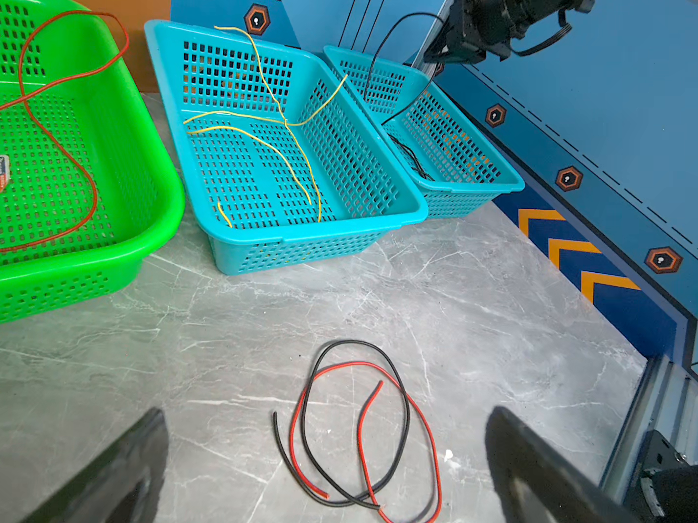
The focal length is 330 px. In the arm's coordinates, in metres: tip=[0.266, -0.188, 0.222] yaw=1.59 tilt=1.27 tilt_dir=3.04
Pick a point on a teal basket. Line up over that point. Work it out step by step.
Teal basket: pixel (237, 177)
Spot straight below the gripper: (221, 519)
Error right in the picture ≈ -0.058 m, after correcting for the viewing angle (in raw pixels, the point is right of the landing spot)
Error up in the picture ≈ 0.340 m
Picture right, in the arm's axes = (cos(yaw), sin(yaw)) = (cos(1.59), sin(1.59)) = (-0.019, 1.000)
Picture up, in the arm's axes = (-sin(yaw), cos(yaw)) = (-1.000, -0.019)
Move = error right × picture right + error up × picture up = -0.058 × (-0.019, 1.000) + 0.340 × (-1.000, -0.019) = (-0.339, -0.064) m
Goal = tip + move = (0.266, -0.188) + (-0.339, -0.064) = (-0.073, -0.252) m
Length of the move = √((-0.339)² + (-0.064)²) = 0.345 m
Lined up before moving (within 0.02 m)? 0.345 ≥ 0.02, so no
